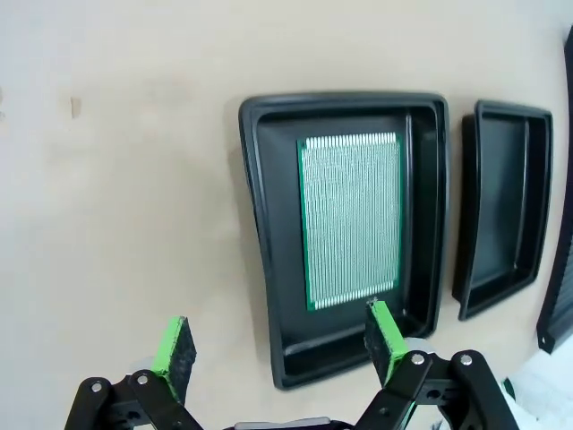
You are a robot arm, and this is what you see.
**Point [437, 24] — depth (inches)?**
8.1 in.

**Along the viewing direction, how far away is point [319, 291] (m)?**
Somewhere near 0.226 m.

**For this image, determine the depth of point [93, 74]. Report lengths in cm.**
14.9 cm from the camera.

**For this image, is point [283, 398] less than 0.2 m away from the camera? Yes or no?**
No.

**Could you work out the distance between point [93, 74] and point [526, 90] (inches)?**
Somewhere around 15.2 in.

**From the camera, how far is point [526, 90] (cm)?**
Roughly 25.6 cm.

